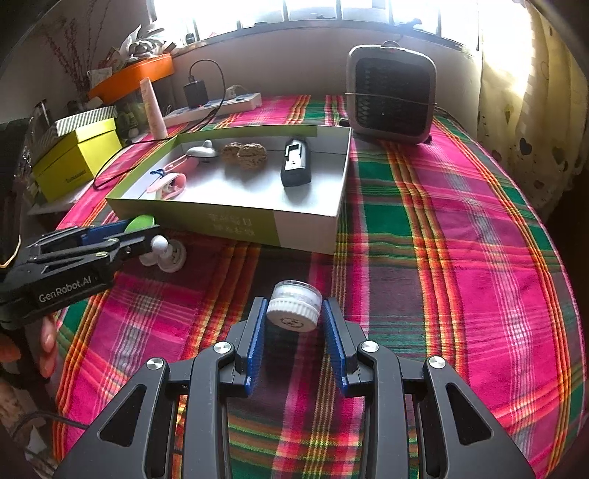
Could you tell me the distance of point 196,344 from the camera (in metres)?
0.120

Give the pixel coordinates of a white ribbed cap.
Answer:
(293,308)

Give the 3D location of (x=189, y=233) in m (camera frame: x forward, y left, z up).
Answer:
(0.181, 0.089, 0.012)

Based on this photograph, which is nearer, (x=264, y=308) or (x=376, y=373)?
(x=376, y=373)

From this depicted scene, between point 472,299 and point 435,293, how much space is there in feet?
0.104

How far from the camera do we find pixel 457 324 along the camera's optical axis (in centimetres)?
10.9

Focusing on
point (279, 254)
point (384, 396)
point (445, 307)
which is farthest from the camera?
point (279, 254)

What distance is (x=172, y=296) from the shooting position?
0.143 meters

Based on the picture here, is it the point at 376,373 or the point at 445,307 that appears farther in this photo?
the point at 445,307

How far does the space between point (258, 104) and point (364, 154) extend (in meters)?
0.322

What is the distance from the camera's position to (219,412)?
4.8cm

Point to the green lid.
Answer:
(140,223)

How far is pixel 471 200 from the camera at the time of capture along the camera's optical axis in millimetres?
179

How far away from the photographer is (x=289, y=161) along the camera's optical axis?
202mm

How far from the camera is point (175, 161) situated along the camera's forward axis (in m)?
0.243

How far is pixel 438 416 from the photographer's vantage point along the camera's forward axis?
4.0 centimetres

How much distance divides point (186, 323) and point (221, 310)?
26 millimetres

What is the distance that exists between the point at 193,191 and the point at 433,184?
10.04 inches

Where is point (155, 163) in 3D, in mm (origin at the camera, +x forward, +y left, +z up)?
(242, 179, 109)
